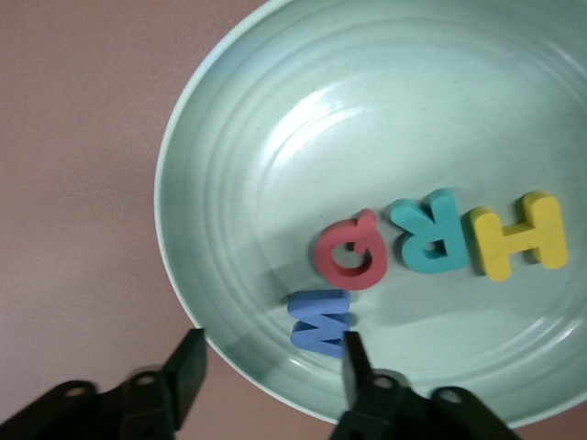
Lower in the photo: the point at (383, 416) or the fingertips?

In the photo, the point at (383, 416) appears lower than the fingertips.

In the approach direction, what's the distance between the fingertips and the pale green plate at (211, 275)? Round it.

The pale green plate at (211, 275) is 2cm ahead.

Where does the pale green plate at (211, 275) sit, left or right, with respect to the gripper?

It's left for the pale green plate at (211, 275).

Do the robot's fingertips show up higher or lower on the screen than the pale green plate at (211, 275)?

The robot's fingertips are lower in the picture.

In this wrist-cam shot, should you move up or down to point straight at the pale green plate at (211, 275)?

Up from the camera's view.

